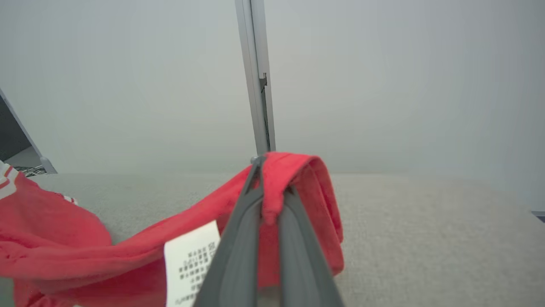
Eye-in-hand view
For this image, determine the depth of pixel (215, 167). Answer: about 733 mm
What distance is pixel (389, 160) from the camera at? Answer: about 610 mm
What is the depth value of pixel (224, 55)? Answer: about 545 mm
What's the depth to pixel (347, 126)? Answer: about 583 mm
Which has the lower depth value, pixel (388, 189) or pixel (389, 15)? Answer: pixel (388, 189)
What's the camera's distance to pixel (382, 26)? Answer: about 454 mm
